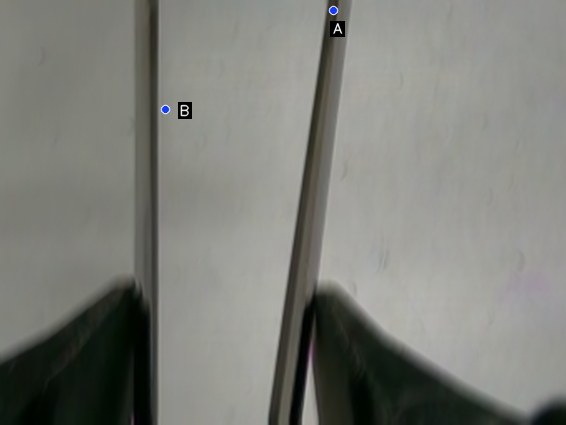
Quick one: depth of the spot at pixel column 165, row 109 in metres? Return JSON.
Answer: {"answer_m": 0.281}
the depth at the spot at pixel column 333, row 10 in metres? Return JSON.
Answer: {"answer_m": 0.287}
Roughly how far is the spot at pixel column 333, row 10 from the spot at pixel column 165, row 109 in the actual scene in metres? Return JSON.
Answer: {"answer_m": 0.084}
